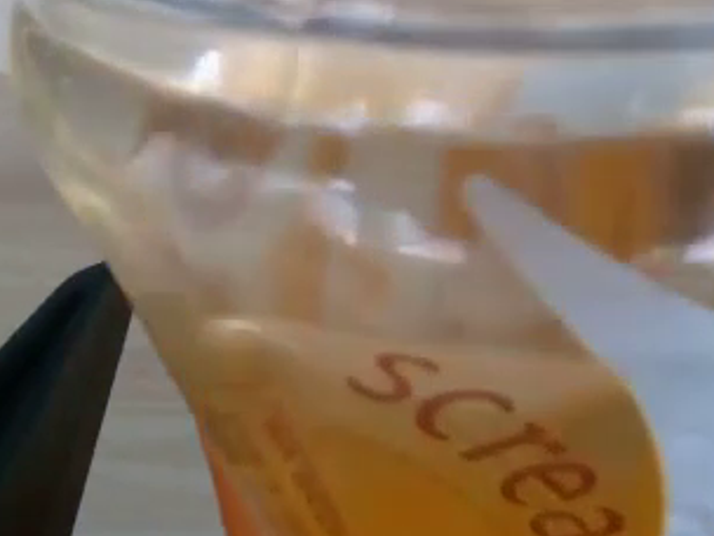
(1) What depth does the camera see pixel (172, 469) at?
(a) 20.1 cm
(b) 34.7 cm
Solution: a
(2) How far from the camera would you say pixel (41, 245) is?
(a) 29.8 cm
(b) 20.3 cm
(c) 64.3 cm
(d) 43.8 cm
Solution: a
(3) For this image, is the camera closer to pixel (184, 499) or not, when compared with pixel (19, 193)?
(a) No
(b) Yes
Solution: b
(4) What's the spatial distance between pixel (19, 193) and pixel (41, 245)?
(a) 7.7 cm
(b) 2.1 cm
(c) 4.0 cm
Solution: c
